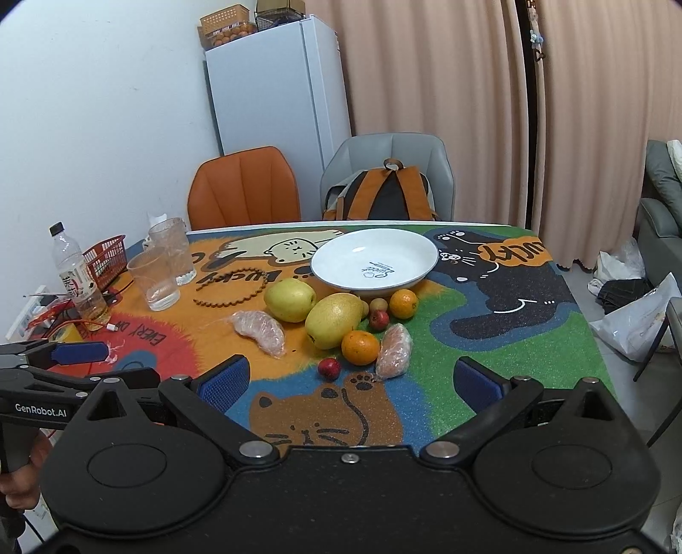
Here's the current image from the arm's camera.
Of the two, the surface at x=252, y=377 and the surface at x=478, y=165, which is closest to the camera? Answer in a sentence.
That would be the surface at x=252, y=377.
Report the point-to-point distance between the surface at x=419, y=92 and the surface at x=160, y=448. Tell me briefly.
Estimated: 176.4 cm.
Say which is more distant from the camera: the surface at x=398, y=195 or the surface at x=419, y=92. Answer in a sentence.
The surface at x=419, y=92 lies farther out.
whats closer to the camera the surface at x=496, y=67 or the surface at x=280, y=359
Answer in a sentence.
The surface at x=280, y=359 is closest.
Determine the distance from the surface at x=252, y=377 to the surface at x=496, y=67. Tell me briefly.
About 173.0 cm.
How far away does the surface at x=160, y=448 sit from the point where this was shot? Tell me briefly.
Roughly 5.0 cm.
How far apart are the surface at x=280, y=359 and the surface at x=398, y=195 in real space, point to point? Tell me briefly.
Best guess: 70.2 cm.
